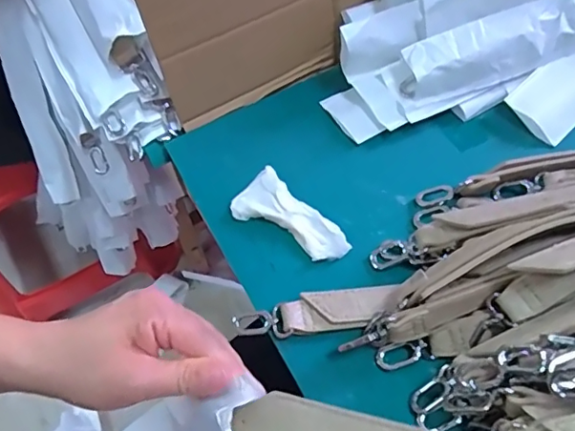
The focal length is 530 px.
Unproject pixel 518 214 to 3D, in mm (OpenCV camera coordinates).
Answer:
(155, -1, 357)

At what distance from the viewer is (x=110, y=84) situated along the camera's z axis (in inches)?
18.70

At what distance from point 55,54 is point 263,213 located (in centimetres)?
27.4

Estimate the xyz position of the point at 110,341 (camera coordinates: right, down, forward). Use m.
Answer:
(-0.096, 0.069, 0.290)

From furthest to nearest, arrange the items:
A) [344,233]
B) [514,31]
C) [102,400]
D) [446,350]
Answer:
1. [514,31]
2. [344,233]
3. [446,350]
4. [102,400]

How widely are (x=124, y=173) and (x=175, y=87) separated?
0.553 feet

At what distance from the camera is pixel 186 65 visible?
44.0 cm

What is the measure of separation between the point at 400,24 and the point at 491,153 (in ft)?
0.437

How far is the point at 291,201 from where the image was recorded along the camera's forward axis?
424 mm

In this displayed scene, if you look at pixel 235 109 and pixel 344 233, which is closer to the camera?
pixel 344 233

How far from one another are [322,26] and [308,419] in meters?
0.354

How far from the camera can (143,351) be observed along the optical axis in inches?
11.38

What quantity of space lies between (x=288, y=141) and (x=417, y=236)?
142 millimetres

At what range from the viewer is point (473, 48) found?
44.6 centimetres

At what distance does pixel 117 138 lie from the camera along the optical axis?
0.475 metres

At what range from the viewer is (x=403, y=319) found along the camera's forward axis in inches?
13.17

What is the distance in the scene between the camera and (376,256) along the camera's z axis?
1.311 feet

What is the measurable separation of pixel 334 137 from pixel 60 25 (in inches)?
11.14

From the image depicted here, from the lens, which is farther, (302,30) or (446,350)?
(302,30)

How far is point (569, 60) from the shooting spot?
18.78 inches

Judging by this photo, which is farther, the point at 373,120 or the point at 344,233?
the point at 373,120

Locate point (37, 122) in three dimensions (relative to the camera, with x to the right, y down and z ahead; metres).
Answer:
(-0.290, -0.108, 0.618)

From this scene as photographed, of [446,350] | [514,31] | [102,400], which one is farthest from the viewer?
[514,31]
